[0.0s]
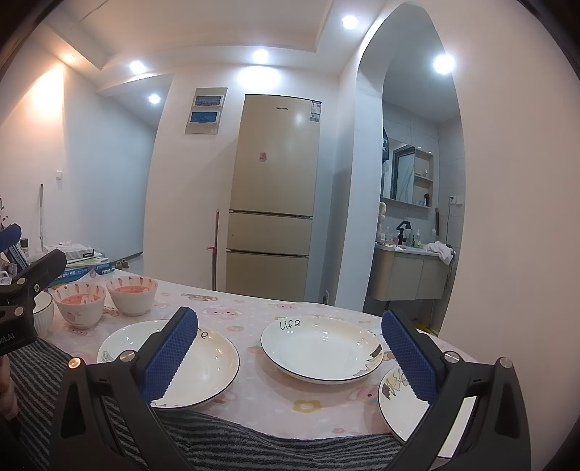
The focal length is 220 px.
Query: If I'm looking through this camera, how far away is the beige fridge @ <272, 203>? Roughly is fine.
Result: 4 feet or so.
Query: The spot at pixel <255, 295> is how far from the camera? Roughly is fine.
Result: Roughly 5 feet from the viewpoint.
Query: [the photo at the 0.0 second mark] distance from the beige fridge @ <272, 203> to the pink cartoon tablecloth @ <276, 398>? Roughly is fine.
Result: Roughly 4 feet in a straight line.
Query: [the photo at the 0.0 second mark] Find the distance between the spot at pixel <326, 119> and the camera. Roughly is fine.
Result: Roughly 6 feet.
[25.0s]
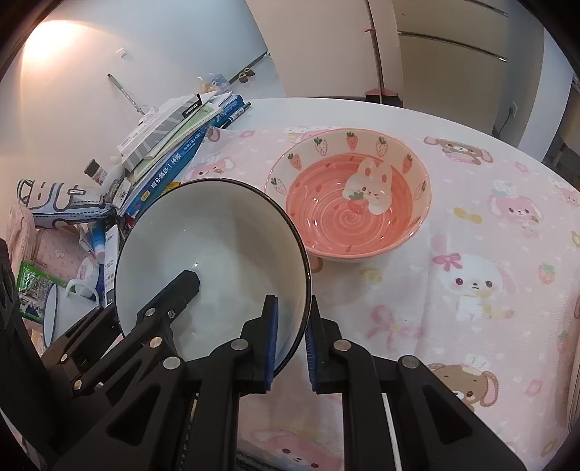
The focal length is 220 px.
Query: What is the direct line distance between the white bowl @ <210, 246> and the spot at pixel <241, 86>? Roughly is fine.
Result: Around 10 feet.
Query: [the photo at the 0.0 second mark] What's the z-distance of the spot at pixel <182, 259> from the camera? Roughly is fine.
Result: That's 6 feet.
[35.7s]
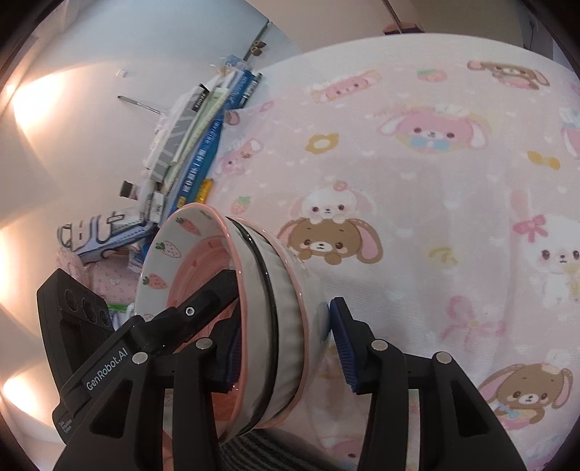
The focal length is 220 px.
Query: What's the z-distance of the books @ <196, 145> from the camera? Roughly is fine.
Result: Approximately 1 foot.
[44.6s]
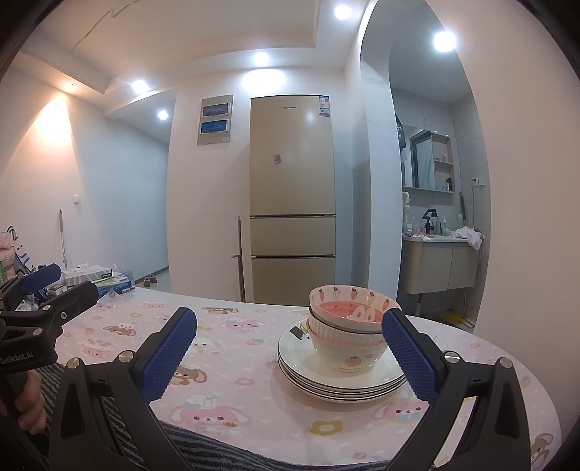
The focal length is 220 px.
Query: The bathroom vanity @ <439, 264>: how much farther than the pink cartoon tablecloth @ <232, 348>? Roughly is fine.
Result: The bathroom vanity @ <439, 264> is 3 feet farther back.
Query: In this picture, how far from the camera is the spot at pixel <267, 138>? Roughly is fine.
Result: Approximately 4 feet.
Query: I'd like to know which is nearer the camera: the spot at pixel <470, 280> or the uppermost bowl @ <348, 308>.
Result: The uppermost bowl @ <348, 308>.
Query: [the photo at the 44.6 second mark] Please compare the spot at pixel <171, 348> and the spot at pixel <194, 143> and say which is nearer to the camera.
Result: The nearer one is the spot at pixel <171, 348>.
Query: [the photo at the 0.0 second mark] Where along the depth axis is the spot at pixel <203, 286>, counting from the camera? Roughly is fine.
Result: Its depth is about 6 feet.
